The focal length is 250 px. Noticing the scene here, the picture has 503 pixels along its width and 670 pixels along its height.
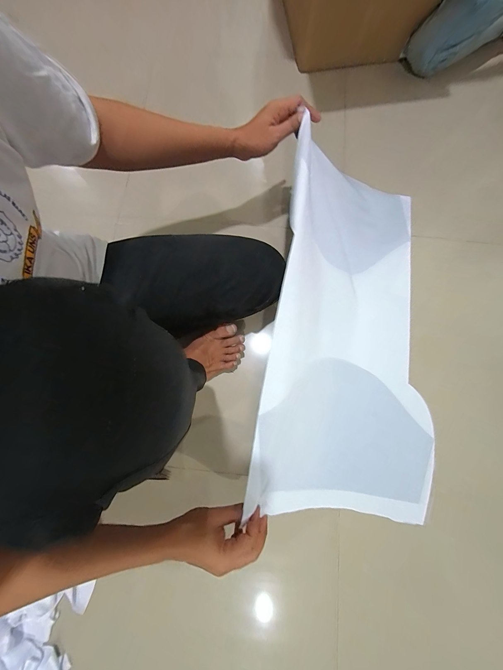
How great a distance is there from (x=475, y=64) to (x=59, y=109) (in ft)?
3.816

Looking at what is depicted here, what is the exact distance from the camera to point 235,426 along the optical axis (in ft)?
1.847

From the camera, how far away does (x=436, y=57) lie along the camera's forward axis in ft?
2.208

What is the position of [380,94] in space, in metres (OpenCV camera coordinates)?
(0.400, -0.748, 0.787)

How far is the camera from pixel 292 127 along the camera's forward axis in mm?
460

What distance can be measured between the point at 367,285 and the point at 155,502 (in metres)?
0.692

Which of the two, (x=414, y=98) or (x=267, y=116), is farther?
(x=414, y=98)

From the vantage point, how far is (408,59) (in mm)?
730

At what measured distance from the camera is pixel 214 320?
1.689 feet

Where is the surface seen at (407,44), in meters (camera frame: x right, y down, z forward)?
(0.448, -0.837, 0.728)

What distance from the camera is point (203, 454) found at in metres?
0.551

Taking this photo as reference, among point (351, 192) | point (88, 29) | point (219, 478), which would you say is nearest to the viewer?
point (219, 478)

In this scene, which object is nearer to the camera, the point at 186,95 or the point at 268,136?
the point at 268,136

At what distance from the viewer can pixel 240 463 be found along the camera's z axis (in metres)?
0.541

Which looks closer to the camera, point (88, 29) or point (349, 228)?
point (349, 228)

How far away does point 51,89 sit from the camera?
25.5cm

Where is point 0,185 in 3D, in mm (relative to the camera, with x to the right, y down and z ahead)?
(-214, -127, 216)

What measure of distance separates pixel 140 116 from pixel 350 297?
53.2 centimetres

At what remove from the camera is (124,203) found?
666 millimetres

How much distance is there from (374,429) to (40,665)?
0.778 meters

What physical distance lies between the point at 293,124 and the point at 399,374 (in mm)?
557

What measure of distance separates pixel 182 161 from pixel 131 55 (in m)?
1.571

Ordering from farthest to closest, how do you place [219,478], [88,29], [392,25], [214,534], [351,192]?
[88,29], [392,25], [351,192], [219,478], [214,534]
